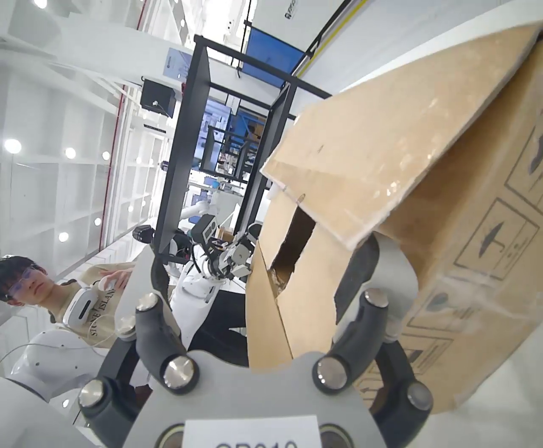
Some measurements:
How far away from the viewer does pixel (x=165, y=194) sit? In centimeters, please. Answer: Depth: 73.3cm.
Need to know if pixel (x=422, y=20) is further from the camera than pixel (x=156, y=290). Answer: yes
Next, the distance between pixel (x=76, y=438) and pixel (x=132, y=65). In centimeters, please. Answer: approx 440.0cm
